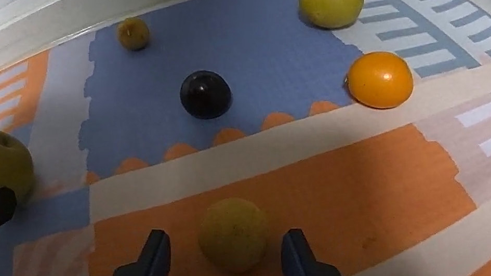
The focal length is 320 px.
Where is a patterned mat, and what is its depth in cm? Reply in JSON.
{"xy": [299, 158], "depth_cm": 15.5}
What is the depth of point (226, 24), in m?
0.246
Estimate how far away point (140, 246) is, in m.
0.138
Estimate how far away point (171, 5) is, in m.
0.279
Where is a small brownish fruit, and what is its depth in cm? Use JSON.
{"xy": [132, 34], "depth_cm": 23.1}
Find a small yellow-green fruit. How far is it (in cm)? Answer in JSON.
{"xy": [232, 235], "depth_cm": 11.3}
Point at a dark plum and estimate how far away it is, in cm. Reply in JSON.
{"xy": [204, 94], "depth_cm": 16.9}
